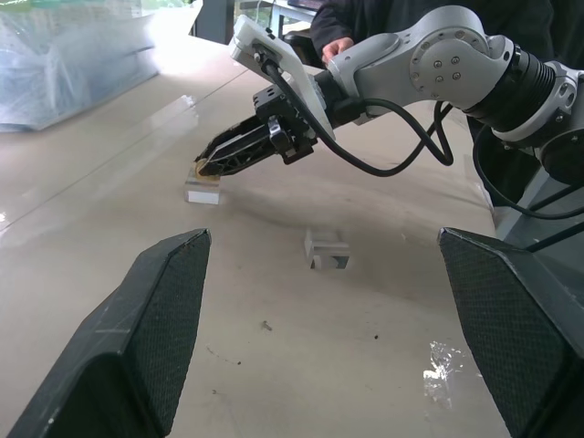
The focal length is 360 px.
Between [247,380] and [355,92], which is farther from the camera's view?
[355,92]

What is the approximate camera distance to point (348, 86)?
0.864ft

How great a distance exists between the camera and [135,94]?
1.546ft

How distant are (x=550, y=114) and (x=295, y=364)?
0.246m

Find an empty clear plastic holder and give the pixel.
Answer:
(326, 250)

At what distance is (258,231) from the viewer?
293 millimetres

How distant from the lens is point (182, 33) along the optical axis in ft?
1.730

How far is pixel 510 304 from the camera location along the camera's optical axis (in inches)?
2.74

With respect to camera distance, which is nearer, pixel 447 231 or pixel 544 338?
pixel 544 338

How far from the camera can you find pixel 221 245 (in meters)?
0.274

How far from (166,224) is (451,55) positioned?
23.8cm

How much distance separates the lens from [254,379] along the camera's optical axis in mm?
195

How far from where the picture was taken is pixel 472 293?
8.5cm

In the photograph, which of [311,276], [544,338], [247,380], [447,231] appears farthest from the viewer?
[311,276]

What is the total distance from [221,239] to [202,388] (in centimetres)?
11.8

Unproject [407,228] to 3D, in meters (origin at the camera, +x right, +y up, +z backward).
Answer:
(0.103, -0.008, -0.323)

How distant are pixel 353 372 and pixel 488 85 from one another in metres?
0.214

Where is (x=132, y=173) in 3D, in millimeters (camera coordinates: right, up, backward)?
(-147, 43, -335)
